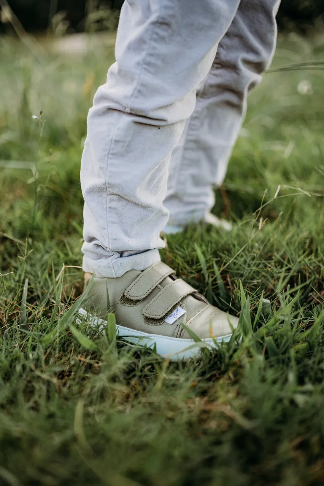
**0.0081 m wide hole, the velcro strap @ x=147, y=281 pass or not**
No

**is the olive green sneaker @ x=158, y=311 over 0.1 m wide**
No

